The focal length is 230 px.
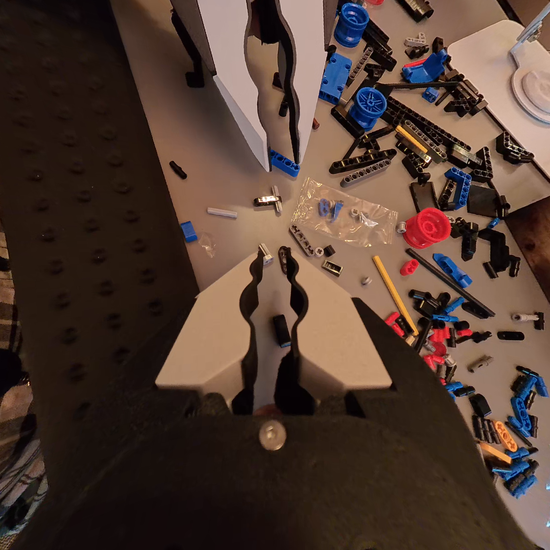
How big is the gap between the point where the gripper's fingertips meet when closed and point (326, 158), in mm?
124

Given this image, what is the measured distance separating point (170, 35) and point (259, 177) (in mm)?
166

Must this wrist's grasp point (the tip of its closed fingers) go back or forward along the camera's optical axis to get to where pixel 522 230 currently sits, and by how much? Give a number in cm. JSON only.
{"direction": "forward", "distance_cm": 7.1}

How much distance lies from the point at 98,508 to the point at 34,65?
0.270 metres

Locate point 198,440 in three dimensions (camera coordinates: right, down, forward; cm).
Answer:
(-1.6, 3.5, 4.8)

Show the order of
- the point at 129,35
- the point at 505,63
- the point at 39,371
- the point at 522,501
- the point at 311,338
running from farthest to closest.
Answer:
the point at 505,63, the point at 129,35, the point at 522,501, the point at 39,371, the point at 311,338

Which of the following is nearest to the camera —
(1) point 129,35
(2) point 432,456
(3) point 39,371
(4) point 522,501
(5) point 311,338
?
(2) point 432,456

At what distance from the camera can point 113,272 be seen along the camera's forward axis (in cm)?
14.5

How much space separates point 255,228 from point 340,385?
147 mm

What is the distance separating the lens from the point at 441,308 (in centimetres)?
19.7

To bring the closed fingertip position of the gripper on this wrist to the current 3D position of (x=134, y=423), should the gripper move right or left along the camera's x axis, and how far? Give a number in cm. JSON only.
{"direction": "left", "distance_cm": 3.4}

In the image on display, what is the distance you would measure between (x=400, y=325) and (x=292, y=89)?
0.187 metres

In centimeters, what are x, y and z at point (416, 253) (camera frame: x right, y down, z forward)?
(12.4, -1.9, 20.4)

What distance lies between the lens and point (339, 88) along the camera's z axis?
23.1cm

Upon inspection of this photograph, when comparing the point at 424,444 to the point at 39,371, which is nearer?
the point at 424,444

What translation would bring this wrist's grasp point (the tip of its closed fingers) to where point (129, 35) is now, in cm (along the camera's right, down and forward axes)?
(-13.3, -20.3, 5.7)

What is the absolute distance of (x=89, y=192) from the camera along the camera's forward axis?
0.502 ft

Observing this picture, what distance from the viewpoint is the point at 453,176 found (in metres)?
0.231

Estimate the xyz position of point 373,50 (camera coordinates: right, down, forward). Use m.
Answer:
(0.107, -0.243, 0.250)

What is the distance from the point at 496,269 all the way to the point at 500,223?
0.055m

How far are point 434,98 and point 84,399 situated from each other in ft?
1.325

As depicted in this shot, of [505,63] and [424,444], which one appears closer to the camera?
[424,444]

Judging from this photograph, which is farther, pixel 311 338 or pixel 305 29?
pixel 305 29

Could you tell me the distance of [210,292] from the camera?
9.7 centimetres

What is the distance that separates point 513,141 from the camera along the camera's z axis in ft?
0.872

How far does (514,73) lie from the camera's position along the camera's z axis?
0.922 ft

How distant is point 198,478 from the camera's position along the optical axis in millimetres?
43
